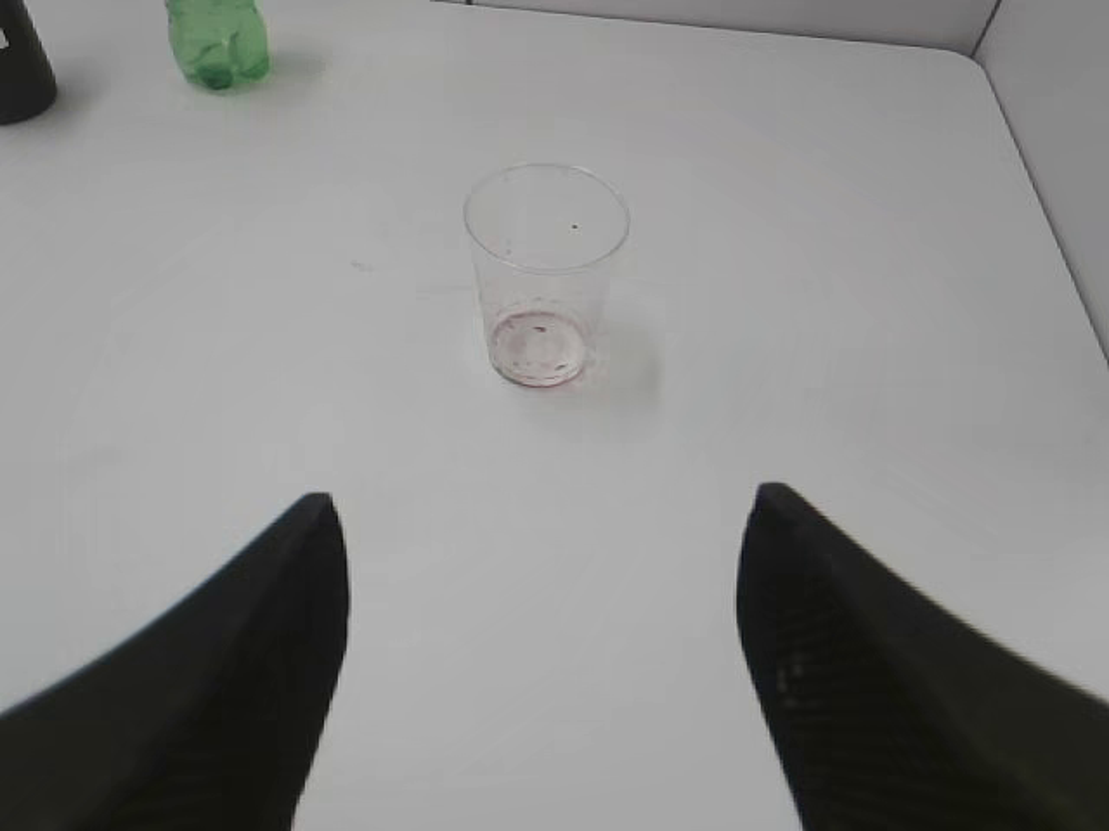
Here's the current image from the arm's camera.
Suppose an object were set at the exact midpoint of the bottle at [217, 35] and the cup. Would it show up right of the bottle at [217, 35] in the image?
yes

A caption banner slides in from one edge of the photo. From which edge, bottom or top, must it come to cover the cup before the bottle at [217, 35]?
bottom

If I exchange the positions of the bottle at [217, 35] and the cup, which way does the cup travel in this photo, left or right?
left

